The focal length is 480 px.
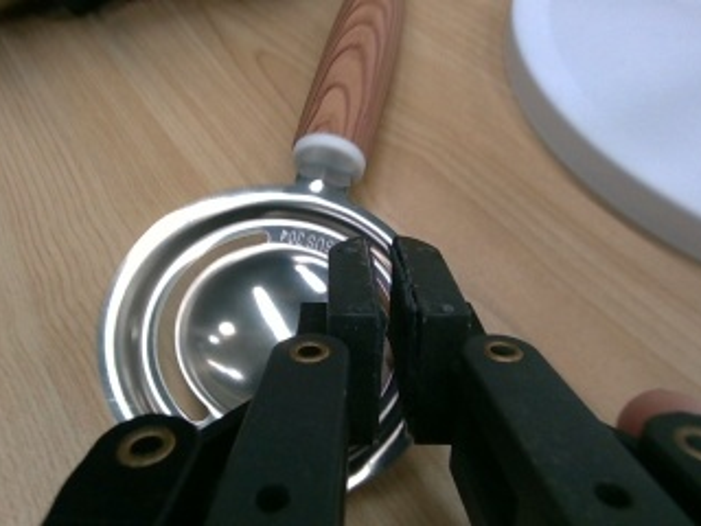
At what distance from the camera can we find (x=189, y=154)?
0.15 meters

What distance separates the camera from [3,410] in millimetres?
111

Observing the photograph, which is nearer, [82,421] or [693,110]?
[82,421]

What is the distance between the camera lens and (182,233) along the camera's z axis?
0.11 meters

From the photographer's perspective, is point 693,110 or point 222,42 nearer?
point 693,110

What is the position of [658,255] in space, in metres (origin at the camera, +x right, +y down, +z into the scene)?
(0.078, -0.002, 0.120)

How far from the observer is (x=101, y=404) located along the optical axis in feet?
0.33

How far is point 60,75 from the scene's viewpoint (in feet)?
0.59

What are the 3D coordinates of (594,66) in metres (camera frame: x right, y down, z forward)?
(0.075, -0.060, 0.144)

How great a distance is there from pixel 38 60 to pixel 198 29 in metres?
0.06

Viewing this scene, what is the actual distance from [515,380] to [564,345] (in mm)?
52

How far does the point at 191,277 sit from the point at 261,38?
0.389 feet

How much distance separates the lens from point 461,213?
5.17 inches

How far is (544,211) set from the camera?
0.13 meters

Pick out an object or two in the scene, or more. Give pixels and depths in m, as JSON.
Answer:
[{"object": "round slotted bowl", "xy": [217, 314], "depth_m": 0.100}, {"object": "white utensil stand", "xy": [677, 108], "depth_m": 0.133}, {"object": "wood-grain handle", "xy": [353, 66], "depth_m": 0.147}]

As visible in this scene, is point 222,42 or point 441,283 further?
point 222,42

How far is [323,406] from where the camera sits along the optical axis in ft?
0.20

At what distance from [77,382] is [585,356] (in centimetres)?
11.9
